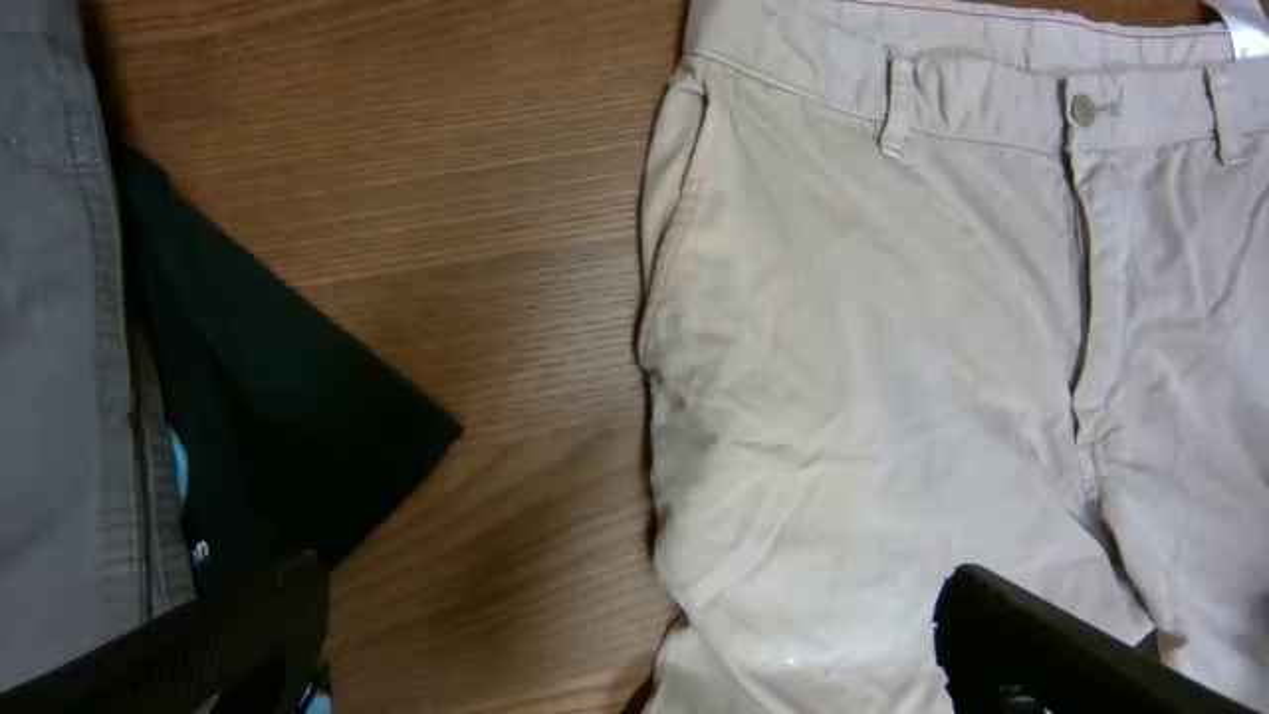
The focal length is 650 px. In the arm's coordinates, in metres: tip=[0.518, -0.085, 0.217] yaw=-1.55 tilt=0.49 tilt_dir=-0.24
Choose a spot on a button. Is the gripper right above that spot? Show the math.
Button: pixel (1081, 106)
Where the gripper would land: (572, 435)
Gap right in the picture ≈ 0.277 m
Gap up in the picture ≈ 0.181 m
Picture right, in the arm's axes = (cos(yaw), sin(yaw)) = (cos(-1.55), sin(-1.55)) = (0.021, -1.000)
Picture up, in the arm's axes = (-sin(yaw), cos(yaw)) = (1.000, 0.021)
Move = gap right × picture right + gap up × picture up = 0.277 × (0.021, -1.000) + 0.181 × (1.000, 0.021) = (0.187, -0.273) m
Target = tip + move = (0.518, -0.085) + (0.187, -0.273) = (0.705, -0.358) m
Length of the move = √(0.187² + (-0.273)²) = 0.331 m
Lined up (within 0.02 m)? 0.331 ≥ 0.02, so no
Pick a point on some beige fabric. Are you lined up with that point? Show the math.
Beige fabric: pixel (944, 399)
Where the gripper would land: (572, 435)
Gap right in the picture ≈ 0.197 m
Gap up in the picture ≈ 0.019 m
Picture right, in the arm's axes = (cos(yaw), sin(yaw)) = (cos(-1.55), sin(-1.55)) = (0.021, -1.000)
Picture up, in the arm's axes = (-sin(yaw), cos(yaw)) = (1.000, 0.021)
Move = gap right × picture right + gap up × picture up = 0.197 × (0.021, -1.000) + 0.019 × (1.000, 0.021) = (0.023, -0.197) m
Target = tip + move = (0.518, -0.085) + (0.023, -0.197) = (0.541, -0.282) m
Length of the move = √(0.023² + (-0.197)²) = 0.198 m
Lined up (within 0.02 m)? 0.198 ≥ 0.02, so no
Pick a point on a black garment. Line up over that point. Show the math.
Black garment: pixel (314, 437)
Where the gripper would land: (572, 435)
Gap right in the picture ≈ -0.119 m
Gap up in the picture ≈ -0.001 m
Picture right, in the arm's axes = (cos(yaw), sin(yaw)) = (cos(-1.55), sin(-1.55)) = (0.021, -1.000)
Picture up, in the arm's axes = (-sin(yaw), cos(yaw)) = (1.000, 0.021)
Move = gap right × picture right + gap up × picture up = -0.119 × (0.021, -1.000) + (-0.001) × (1.000, 0.021) = (-0.003, 0.119) m
Target = tip + move = (0.518, -0.085) + (-0.003, 0.119) = (0.515, 0.034) m
Length of the move = √((-0.003)² + 0.119²) = 0.119 m
Already lined up (within 0.02 m)? 0.119 ≥ 0.02, so no
